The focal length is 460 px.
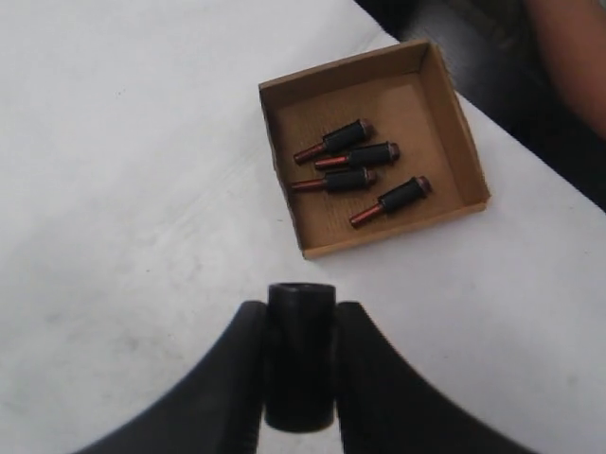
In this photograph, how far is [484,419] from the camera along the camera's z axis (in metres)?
0.374

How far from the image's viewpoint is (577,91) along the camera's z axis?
434mm

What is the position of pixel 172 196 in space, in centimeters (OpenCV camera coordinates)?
(-11.8, -0.9, 41.4)

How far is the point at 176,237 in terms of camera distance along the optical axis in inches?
16.02

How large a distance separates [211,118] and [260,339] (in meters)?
0.357

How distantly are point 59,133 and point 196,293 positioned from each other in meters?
0.196

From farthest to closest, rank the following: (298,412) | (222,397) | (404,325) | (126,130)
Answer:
1. (126,130)
2. (404,325)
3. (298,412)
4. (222,397)

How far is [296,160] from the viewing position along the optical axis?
1.336 ft

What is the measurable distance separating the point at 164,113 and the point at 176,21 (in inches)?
3.67

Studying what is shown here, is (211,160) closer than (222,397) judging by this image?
No

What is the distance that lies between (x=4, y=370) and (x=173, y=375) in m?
0.143

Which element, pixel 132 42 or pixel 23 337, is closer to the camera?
pixel 23 337

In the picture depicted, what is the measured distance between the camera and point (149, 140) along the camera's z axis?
16.72 inches

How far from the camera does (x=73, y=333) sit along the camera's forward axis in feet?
1.289

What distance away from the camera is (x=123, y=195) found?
41.5 centimetres

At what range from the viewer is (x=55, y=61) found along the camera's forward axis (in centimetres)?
44.1

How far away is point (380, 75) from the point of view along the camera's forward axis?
1.393 ft

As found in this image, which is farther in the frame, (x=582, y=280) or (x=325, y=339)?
(x=582, y=280)

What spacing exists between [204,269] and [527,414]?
0.291 m

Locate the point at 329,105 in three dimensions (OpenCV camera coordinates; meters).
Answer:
(0.022, -0.093, 0.426)

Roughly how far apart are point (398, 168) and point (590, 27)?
0.224 m

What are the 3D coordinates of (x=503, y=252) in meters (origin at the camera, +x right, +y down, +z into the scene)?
(0.171, 0.039, 0.400)

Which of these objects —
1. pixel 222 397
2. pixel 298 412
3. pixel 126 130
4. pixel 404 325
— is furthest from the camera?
pixel 126 130
